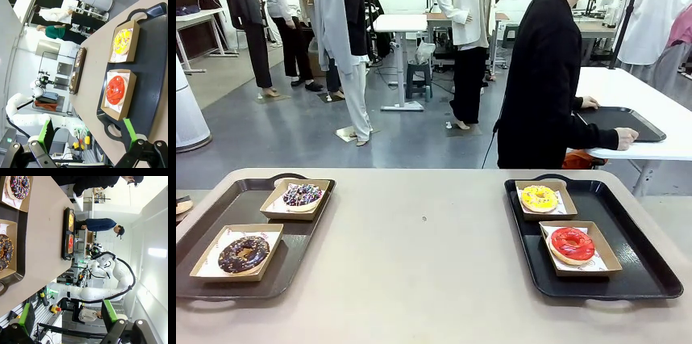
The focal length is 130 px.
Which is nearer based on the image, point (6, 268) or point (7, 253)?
point (7, 253)

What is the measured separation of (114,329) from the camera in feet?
0.28

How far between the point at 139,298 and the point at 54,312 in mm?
3300

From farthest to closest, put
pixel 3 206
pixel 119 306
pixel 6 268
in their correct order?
pixel 119 306, pixel 6 268, pixel 3 206

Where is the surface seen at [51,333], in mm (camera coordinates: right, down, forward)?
(-294, 696, 1028)

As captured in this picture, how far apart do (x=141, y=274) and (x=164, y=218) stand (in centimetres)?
199.9

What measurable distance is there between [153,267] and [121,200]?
252.9cm

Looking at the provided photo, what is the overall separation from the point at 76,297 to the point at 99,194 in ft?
13.94

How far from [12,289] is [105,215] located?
4526 mm

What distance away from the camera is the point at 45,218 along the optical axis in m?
0.59

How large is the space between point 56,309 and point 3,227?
1033mm

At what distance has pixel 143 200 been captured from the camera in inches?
148.62

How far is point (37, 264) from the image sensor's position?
0.55 metres

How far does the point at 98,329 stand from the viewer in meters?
3.86

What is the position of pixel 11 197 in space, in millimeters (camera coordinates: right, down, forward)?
(-197, -180, 286)

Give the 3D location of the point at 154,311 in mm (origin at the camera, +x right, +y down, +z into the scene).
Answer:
(1657, 1166, 2438)

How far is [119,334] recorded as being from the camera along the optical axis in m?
0.08

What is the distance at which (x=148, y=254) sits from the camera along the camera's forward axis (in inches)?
134.85

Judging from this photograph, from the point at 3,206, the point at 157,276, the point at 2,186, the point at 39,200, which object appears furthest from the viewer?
the point at 157,276

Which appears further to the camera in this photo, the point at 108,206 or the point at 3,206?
the point at 108,206

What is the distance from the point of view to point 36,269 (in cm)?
54.0

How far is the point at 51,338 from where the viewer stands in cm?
101.4

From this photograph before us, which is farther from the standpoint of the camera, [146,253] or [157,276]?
[146,253]
